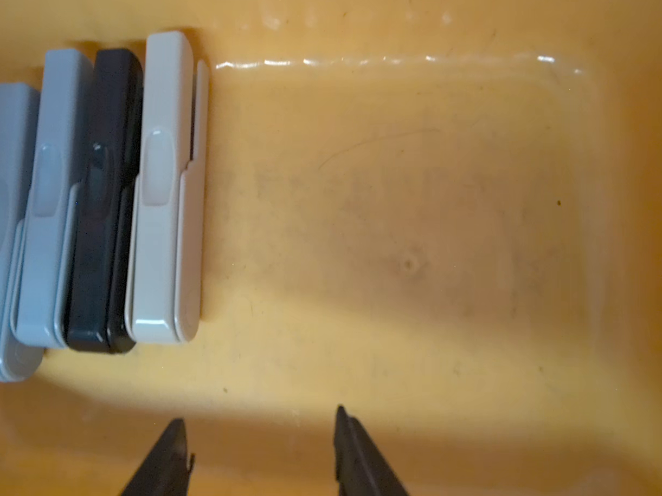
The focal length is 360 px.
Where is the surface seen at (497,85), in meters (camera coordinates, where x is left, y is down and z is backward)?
(-0.086, -0.081, -0.209)

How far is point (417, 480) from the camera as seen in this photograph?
0.19 m

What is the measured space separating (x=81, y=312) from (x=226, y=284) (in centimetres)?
7.0

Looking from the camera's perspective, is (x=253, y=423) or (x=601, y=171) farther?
(x=601, y=171)

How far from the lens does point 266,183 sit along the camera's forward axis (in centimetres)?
19.6

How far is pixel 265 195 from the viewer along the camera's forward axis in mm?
196

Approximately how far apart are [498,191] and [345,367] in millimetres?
115

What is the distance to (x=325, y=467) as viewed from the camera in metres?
0.18

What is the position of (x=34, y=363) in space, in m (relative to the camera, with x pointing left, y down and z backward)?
(0.152, 0.055, -0.166)

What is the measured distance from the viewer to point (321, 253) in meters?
0.19

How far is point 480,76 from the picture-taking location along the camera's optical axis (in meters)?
0.21

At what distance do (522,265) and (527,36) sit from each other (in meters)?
0.11

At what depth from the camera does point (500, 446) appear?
19.0 cm

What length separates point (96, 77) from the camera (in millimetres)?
163

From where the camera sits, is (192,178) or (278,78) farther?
(278,78)

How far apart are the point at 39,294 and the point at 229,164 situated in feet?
0.37

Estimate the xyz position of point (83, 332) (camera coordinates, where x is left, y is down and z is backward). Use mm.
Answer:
(114, 36, -152)

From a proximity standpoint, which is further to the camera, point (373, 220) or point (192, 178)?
point (373, 220)

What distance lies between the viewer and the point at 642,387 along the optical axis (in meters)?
0.19

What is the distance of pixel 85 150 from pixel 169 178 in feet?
0.16

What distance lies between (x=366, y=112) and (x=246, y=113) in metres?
0.07
